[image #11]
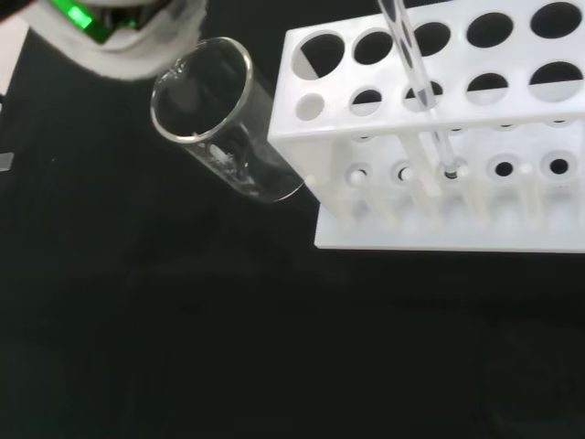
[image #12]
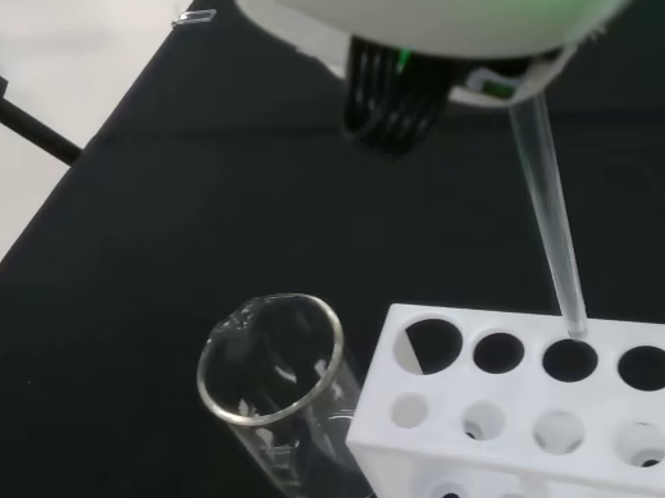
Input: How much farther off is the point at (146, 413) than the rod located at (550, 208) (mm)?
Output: Around 287 mm
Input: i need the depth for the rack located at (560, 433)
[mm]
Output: Around 292 mm
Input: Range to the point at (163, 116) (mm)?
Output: Around 700 mm
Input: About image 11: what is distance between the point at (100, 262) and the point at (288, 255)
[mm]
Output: Around 161 mm
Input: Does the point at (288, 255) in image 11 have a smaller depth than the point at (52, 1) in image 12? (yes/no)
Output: Yes
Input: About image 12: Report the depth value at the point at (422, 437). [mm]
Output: Around 305 mm
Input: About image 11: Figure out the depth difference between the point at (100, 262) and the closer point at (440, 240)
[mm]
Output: Around 113 mm
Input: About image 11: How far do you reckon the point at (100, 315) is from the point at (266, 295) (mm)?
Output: Around 137 mm
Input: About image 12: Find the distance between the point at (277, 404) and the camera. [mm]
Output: Around 384 mm
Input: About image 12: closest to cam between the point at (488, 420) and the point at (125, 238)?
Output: The point at (488, 420)
